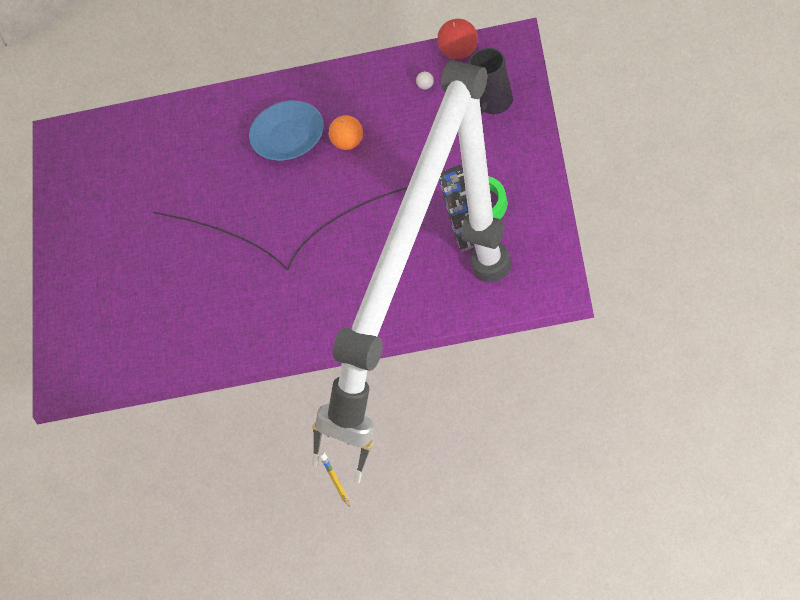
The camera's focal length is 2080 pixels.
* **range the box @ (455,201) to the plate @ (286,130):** 49 centimeters
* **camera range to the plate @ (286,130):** 392 centimeters
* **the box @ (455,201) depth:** 357 centimeters
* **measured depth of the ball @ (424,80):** 389 centimeters
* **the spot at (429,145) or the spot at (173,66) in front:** the spot at (429,145)
